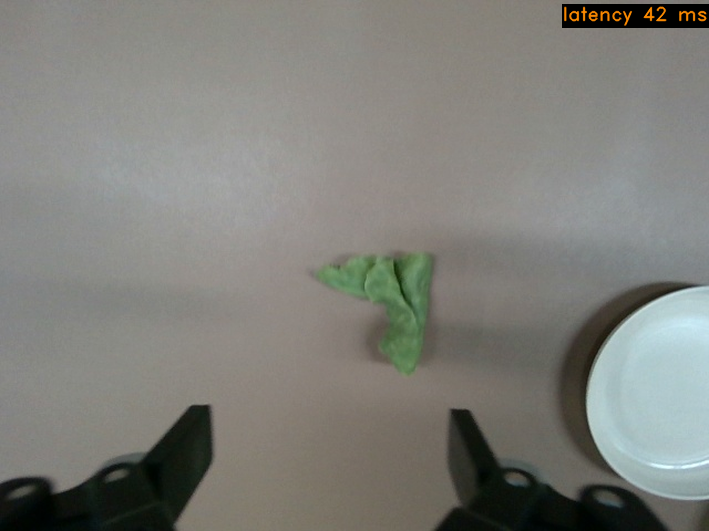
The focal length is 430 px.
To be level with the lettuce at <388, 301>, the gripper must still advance 22.1 cm.
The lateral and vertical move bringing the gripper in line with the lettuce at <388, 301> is 3.7 cm right and 1.5 cm up.
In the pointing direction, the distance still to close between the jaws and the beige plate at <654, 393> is 22.6 cm.
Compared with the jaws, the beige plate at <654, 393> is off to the right.
